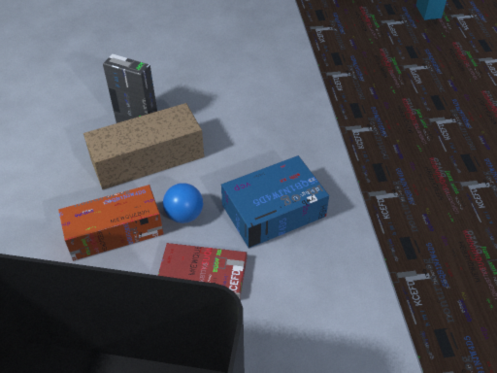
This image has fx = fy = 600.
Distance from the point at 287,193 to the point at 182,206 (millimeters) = 88
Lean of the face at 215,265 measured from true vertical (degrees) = 90
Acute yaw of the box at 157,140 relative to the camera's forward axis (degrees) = 66
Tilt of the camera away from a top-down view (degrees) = 41
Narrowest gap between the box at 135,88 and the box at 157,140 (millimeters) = 10
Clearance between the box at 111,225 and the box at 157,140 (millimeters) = 34
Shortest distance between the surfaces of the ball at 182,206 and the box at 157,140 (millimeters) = 41
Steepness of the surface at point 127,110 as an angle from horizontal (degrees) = 90
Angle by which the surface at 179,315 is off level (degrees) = 90
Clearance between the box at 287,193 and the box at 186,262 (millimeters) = 9
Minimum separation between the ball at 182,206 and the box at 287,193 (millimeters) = 17
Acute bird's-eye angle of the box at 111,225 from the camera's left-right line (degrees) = 20
